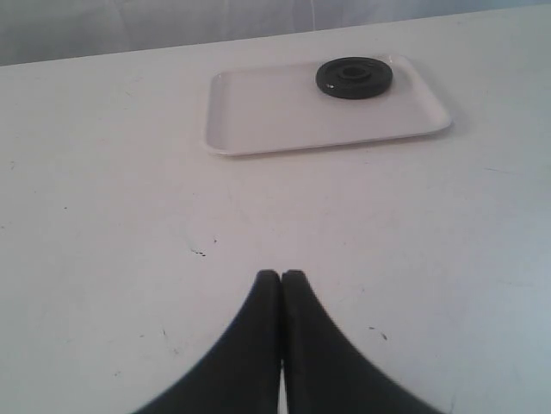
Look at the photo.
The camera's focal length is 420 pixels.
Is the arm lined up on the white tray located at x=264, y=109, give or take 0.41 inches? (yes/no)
no

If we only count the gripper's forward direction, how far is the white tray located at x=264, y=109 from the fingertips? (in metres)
Around 0.39 metres to go.

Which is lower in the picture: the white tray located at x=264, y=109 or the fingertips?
In the picture, the fingertips appear lower than the white tray located at x=264, y=109.

